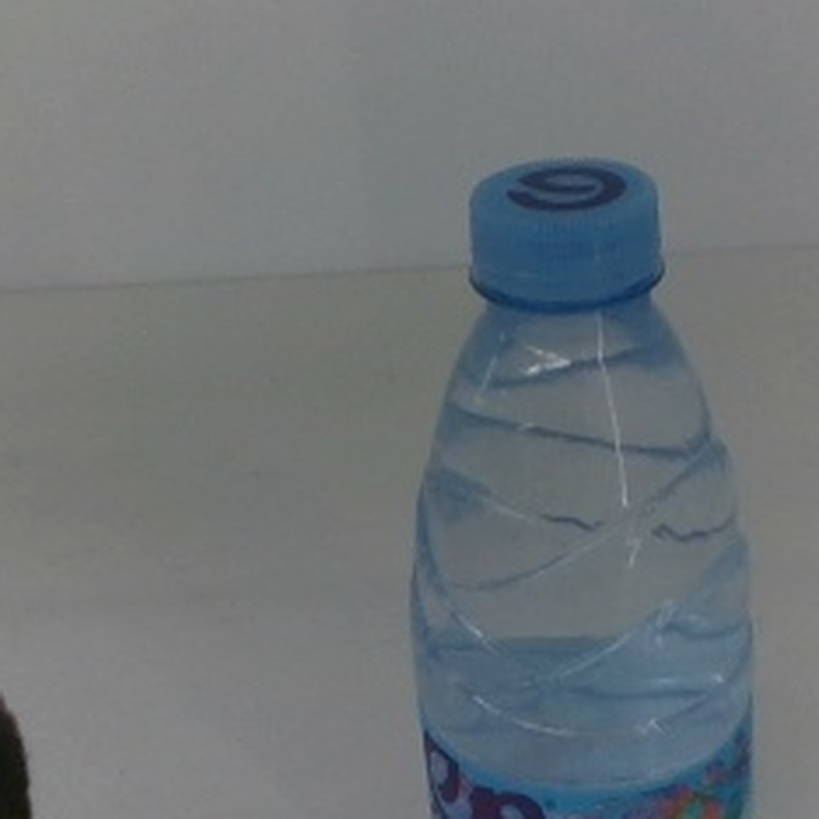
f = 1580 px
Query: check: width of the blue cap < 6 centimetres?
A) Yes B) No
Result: A
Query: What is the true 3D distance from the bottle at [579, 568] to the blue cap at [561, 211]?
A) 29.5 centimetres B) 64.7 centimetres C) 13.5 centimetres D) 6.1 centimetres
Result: D
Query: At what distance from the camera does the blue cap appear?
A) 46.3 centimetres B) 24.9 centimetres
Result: B
